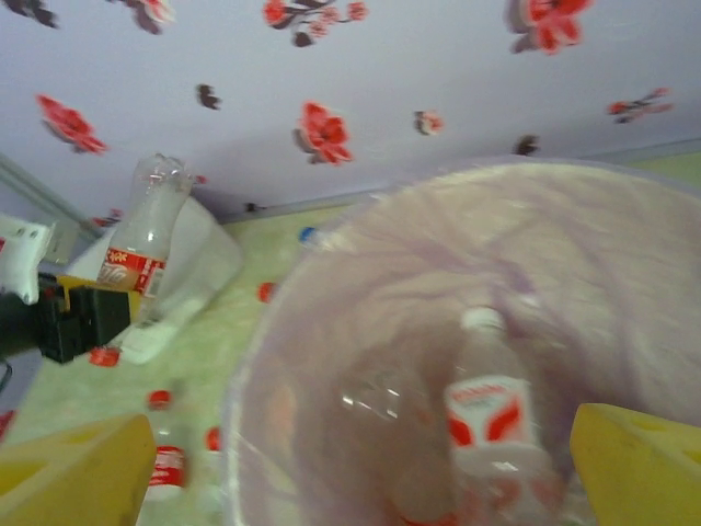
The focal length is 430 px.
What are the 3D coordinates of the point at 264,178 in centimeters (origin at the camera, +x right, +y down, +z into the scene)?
(-15.3, -14.7, 73.4)

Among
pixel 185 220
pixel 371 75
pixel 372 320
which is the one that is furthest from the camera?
pixel 185 220

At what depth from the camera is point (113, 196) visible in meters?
0.83

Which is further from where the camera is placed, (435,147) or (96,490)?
(435,147)

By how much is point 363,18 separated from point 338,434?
1.478ft

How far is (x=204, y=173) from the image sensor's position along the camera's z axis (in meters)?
0.75

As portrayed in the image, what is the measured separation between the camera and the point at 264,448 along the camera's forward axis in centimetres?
22.2

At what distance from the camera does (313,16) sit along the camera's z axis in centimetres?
49.9

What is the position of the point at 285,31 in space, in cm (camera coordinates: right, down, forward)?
(-8.3, -28.4, 51.7)

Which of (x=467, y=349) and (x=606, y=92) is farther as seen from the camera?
(x=606, y=92)

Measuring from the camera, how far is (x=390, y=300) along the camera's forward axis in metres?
0.32

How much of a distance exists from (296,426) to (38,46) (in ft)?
2.12

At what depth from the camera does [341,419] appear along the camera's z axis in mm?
302

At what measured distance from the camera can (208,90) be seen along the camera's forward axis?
60.3 centimetres

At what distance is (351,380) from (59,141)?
71.5cm

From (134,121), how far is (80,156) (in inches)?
6.45

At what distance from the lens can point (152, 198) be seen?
46.4cm
